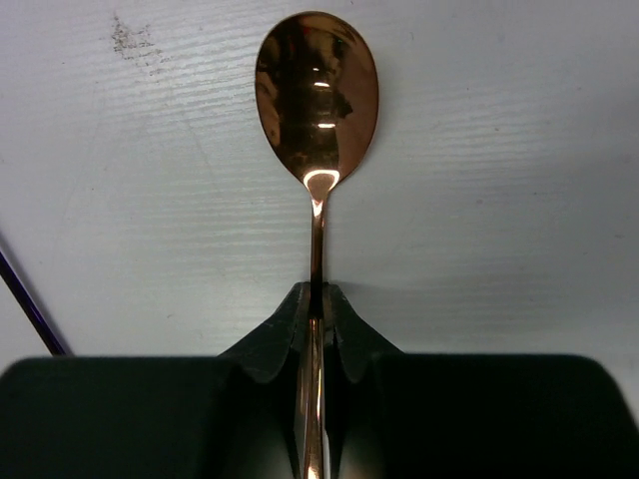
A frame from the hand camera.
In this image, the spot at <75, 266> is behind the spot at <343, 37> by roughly 4 cm.
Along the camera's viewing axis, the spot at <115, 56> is 14 cm out.
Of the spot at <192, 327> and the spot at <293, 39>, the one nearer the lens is the spot at <293, 39>.
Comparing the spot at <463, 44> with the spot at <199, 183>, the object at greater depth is the spot at <199, 183>.
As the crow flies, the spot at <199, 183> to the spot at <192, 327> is 6 cm.
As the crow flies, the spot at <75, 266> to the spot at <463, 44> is 17 cm.
